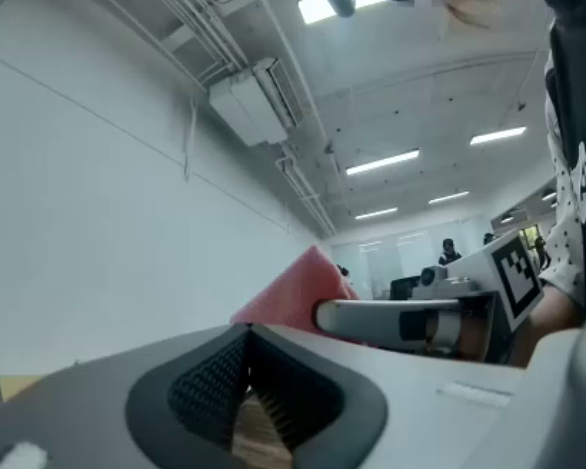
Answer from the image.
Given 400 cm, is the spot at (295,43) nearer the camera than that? Yep.
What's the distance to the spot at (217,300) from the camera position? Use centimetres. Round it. 170 cm.
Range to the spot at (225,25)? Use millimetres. 1429 mm.
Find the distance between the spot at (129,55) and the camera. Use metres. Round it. 1.03 m.
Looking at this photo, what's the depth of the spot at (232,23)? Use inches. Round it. 56 in.
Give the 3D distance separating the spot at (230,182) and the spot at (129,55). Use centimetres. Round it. 159 cm.
